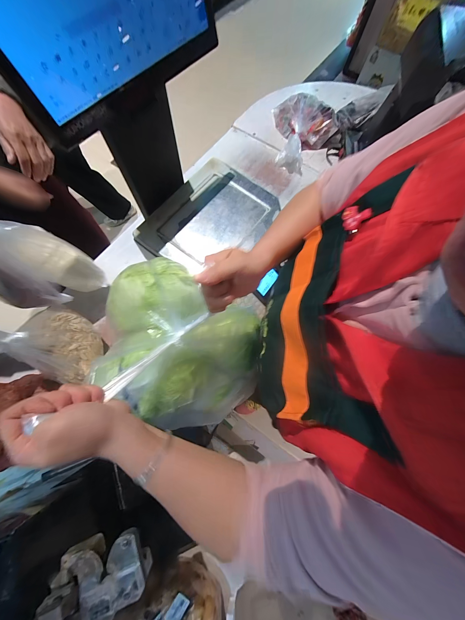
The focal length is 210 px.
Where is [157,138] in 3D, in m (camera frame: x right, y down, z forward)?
(-0.186, -0.423, 0.521)

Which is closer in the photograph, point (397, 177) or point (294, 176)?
point (397, 177)

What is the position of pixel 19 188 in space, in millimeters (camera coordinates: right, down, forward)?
(-551, -316, 547)

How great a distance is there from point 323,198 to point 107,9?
1.284 ft

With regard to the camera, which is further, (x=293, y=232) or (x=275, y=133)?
(x=275, y=133)

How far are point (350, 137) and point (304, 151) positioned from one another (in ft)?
0.527

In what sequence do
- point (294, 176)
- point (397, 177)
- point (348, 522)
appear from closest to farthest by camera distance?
point (348, 522) < point (397, 177) < point (294, 176)

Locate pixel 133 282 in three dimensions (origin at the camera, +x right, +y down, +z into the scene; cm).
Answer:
(-19.0, -5.3, 40.7)

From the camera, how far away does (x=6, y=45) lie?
0.246 metres

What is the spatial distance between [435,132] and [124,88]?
0.441 meters

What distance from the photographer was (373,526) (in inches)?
5.81

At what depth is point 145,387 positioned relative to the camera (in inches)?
13.29

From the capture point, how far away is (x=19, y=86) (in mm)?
279

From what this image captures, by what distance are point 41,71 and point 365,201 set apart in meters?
0.435

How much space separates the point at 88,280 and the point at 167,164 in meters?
0.395

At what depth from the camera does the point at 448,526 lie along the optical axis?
121 millimetres

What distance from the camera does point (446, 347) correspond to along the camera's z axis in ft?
0.470

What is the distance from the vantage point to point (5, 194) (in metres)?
0.545

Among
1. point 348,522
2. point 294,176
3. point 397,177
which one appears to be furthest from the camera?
point 294,176

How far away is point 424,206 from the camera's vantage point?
6.27 inches

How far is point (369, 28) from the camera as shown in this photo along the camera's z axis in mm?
1559

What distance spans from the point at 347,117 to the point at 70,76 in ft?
3.019
